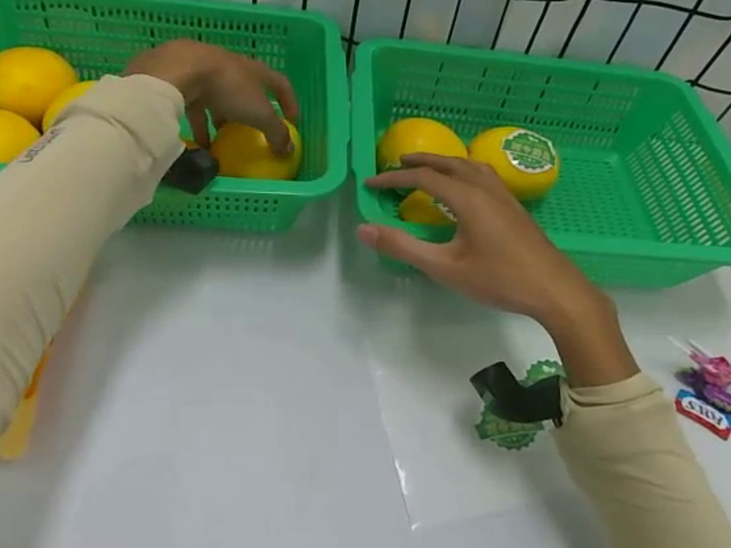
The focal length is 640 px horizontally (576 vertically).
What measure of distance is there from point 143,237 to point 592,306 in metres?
0.352

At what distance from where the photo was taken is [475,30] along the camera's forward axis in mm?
616

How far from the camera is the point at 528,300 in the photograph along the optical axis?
0.383m

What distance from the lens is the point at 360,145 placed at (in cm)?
49.7

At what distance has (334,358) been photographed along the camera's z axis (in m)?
0.500

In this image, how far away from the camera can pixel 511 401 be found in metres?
0.424

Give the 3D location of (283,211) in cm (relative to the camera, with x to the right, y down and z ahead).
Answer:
(-6.7, -5.7, 52.3)

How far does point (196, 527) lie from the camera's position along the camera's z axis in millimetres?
423

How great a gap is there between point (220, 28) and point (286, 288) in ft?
0.960

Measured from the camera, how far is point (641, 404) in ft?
1.204

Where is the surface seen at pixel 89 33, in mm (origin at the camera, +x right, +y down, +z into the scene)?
(-263, -253, 586)

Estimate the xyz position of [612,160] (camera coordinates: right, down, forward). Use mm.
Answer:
(268, -136, 683)

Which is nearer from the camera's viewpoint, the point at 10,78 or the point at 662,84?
the point at 10,78

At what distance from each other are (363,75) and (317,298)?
0.716 ft

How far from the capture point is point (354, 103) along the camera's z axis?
0.523 m

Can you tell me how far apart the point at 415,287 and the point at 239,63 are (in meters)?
0.252

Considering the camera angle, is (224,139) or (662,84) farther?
(662,84)

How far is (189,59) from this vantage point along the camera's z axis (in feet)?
1.251

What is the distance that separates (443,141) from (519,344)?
0.208 m

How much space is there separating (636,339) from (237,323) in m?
0.344
